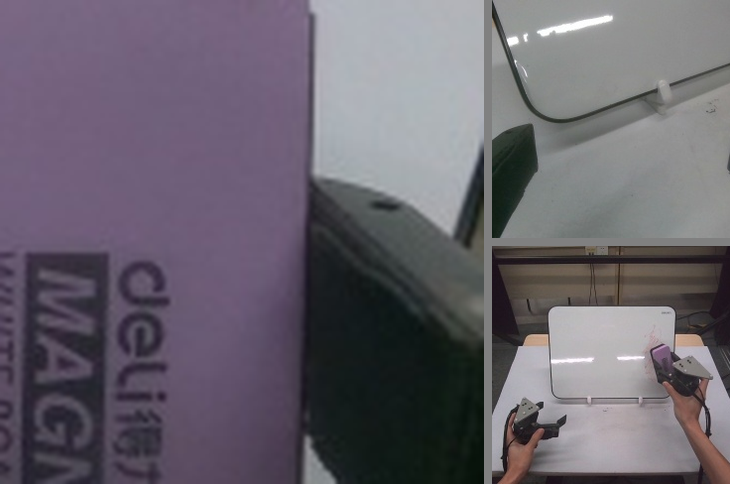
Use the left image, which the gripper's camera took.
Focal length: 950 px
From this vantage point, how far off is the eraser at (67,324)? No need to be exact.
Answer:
89 mm.
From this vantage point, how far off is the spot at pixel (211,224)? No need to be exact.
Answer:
92 mm.
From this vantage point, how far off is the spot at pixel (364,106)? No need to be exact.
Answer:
186 mm.
